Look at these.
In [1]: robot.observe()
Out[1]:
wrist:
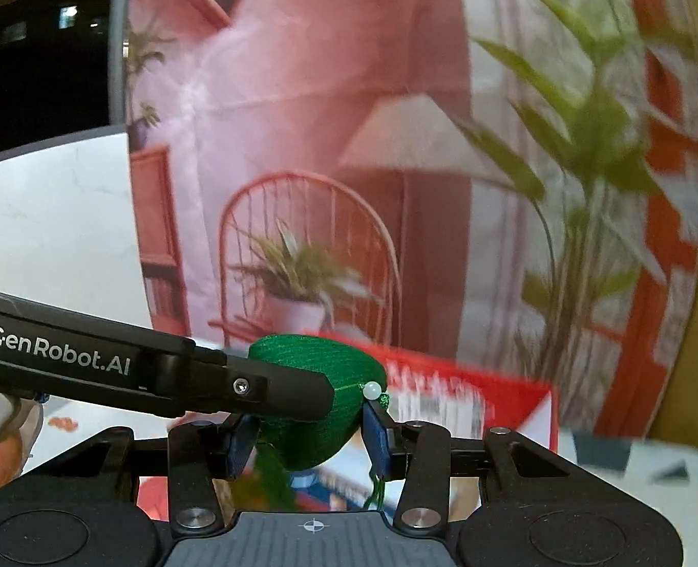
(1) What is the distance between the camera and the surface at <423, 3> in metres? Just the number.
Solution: 0.476
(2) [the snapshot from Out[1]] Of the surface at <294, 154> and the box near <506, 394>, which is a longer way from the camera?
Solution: surface at <294, 154>
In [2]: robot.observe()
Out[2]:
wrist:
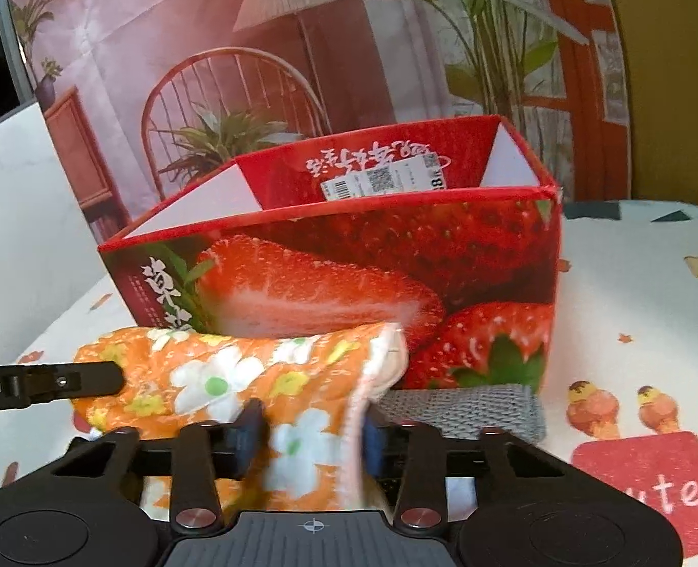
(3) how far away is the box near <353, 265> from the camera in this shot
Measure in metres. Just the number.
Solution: 0.192
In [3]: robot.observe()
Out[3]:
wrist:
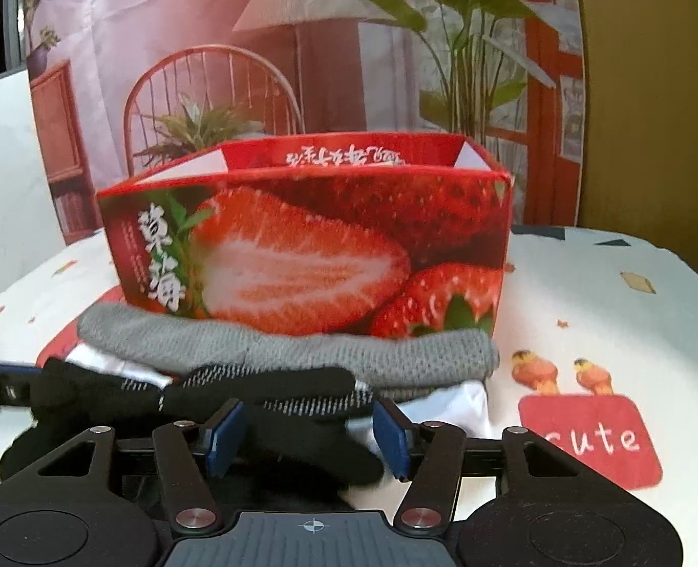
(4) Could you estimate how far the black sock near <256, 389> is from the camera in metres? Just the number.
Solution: 0.184
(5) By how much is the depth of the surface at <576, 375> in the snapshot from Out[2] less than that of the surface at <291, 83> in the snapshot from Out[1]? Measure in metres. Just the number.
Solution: 0.406
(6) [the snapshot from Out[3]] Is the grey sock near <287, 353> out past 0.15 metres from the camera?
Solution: yes
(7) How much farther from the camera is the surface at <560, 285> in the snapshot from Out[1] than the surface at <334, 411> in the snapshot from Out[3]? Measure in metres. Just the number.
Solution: 0.350
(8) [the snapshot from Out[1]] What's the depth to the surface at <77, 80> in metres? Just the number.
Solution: 0.970
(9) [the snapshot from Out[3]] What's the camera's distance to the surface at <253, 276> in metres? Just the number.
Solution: 0.260
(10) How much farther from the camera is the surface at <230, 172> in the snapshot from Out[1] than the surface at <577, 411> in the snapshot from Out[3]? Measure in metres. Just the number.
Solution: 0.531
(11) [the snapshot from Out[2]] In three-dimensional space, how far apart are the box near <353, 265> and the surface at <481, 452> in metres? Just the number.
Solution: 0.128
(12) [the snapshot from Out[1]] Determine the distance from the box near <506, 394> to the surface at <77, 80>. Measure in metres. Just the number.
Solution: 1.540
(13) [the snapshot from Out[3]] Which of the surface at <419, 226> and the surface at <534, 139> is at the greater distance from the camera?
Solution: surface at <534, 139>
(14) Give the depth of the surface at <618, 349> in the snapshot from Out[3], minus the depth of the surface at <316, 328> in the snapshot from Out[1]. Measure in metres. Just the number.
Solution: -0.503
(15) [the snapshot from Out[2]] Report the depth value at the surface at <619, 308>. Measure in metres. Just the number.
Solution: 0.251
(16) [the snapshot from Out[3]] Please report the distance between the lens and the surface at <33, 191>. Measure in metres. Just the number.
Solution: 0.857
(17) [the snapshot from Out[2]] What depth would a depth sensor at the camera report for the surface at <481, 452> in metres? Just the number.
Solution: 0.076
